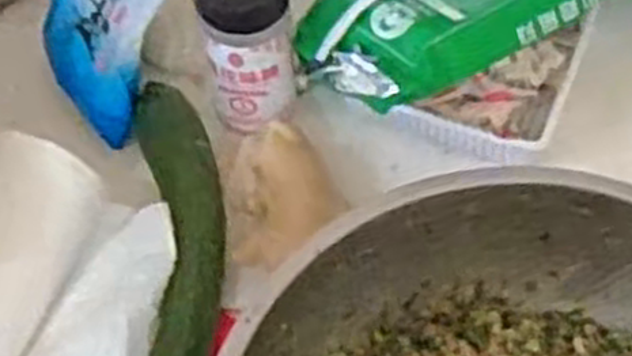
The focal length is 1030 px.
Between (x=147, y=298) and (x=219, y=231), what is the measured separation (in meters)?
0.066

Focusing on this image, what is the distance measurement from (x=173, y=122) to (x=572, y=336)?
0.272m

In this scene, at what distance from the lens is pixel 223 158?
2.275 feet

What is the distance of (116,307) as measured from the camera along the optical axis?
0.576 meters

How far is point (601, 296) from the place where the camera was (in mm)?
585

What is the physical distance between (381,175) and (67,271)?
0.689ft

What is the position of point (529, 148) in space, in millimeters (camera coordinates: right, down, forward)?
(135, -19, 645)

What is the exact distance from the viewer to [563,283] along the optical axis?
1.944ft

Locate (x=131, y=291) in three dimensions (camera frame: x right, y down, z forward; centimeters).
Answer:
(-10.2, 6.3, 58.2)

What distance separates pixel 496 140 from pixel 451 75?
7.7cm

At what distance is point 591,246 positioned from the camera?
57.6 cm

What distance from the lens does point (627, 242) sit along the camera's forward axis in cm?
56.4

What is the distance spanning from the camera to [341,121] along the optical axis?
2.315ft

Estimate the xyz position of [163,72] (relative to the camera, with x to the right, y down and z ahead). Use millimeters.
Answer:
(-105, -73, 724)

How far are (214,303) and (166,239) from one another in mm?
46

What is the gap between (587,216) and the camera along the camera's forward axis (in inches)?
22.38

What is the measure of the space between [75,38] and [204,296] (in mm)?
208

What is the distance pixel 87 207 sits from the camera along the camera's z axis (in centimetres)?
61.4
